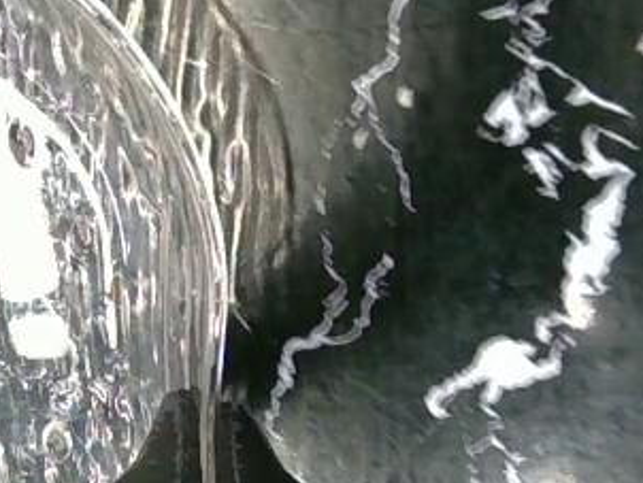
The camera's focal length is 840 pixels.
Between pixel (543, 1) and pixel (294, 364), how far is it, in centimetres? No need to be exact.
7 centimetres.
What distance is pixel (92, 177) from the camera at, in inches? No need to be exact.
6 inches.
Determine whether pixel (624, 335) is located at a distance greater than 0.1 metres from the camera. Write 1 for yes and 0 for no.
1
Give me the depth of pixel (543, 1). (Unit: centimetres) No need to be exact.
11 centimetres.
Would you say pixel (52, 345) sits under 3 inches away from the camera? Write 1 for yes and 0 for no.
0
